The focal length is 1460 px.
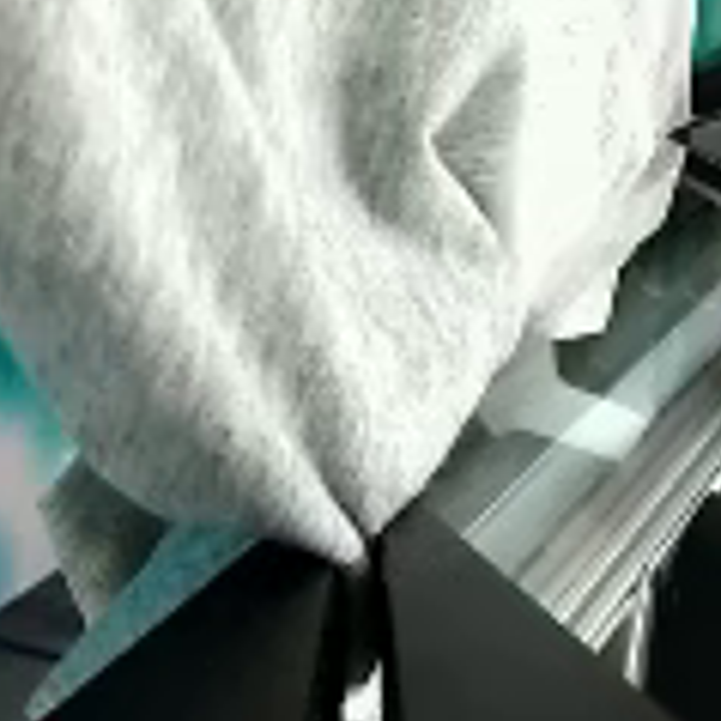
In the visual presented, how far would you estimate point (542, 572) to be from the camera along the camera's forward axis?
1.908 ft

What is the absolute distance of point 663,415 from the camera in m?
0.678

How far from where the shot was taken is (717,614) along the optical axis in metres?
0.669

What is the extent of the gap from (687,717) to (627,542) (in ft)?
0.324

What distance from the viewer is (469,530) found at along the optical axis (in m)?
0.482

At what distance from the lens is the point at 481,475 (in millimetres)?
483

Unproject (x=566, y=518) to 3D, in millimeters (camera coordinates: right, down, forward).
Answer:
(82, 63, 584)

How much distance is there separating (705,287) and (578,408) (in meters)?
0.167

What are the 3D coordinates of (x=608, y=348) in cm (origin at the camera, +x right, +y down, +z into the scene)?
(9.8, -0.5, 57.3)

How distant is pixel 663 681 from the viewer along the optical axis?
0.689 m

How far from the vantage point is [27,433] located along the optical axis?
0.846ft

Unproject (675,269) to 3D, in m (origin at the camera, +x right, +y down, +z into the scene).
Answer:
(0.138, -0.040, 0.637)

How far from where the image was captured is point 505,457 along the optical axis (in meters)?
0.498

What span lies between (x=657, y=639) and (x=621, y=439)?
0.123 meters

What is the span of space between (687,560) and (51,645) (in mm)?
451

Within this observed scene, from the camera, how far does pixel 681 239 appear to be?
63.1cm
